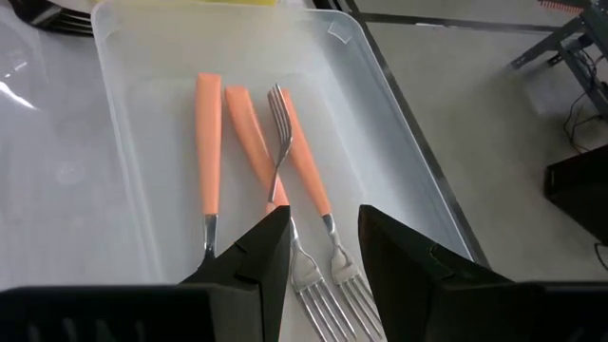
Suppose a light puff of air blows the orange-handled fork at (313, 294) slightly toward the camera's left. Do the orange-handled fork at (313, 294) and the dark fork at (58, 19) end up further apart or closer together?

Closer together.

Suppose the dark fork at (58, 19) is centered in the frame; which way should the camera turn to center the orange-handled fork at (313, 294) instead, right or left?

Right.

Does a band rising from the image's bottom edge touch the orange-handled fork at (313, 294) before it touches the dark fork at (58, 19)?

Yes.

